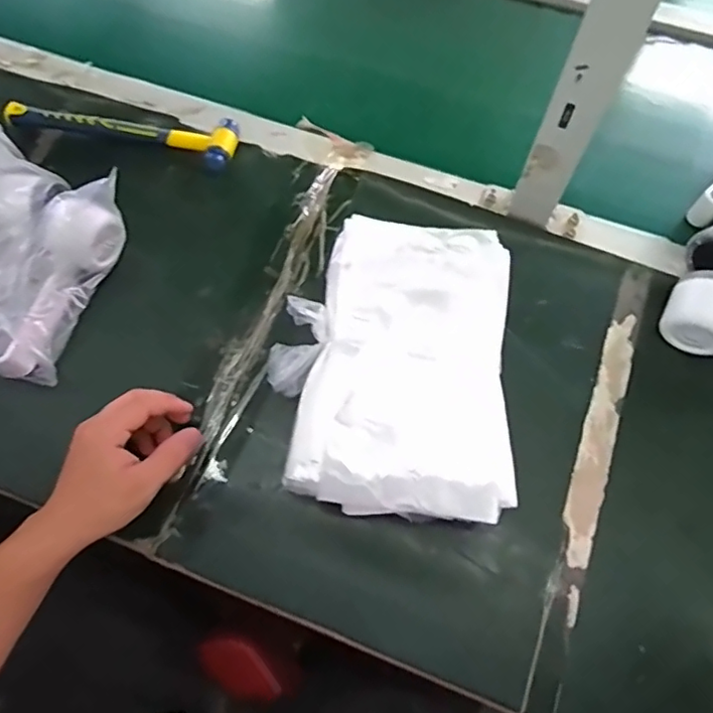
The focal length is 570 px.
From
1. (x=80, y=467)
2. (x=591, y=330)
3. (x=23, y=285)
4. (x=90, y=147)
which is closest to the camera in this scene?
(x=80, y=467)

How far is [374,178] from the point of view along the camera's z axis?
58.1 cm

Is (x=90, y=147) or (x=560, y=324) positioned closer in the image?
(x=560, y=324)

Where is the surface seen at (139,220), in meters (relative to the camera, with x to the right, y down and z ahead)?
(-0.222, -0.140, 0.585)

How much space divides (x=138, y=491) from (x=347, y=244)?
25.9 cm

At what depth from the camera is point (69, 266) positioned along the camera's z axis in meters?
0.503

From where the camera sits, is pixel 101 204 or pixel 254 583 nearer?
pixel 254 583

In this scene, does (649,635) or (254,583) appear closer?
(254,583)

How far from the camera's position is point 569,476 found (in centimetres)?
47.8

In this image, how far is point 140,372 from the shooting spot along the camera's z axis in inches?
19.71

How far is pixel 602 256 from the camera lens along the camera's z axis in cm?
55.6

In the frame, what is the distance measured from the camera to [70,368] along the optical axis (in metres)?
0.507

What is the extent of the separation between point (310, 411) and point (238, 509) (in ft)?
0.344

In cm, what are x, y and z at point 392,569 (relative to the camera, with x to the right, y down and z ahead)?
(2.8, 16.7, 44.8)

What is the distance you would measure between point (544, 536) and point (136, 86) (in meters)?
0.644

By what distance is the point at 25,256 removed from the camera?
47.3 centimetres

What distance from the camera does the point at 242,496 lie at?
18.59 inches

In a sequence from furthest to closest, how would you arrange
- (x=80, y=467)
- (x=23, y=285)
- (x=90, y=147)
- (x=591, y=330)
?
(x=90, y=147) > (x=591, y=330) > (x=23, y=285) > (x=80, y=467)

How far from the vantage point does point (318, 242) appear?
554 mm

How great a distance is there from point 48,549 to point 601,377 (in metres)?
0.464

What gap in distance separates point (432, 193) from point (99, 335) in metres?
0.348

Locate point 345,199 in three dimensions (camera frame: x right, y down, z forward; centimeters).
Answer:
(-1.0, -15.5, 56.6)

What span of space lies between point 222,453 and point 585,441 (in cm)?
31.0
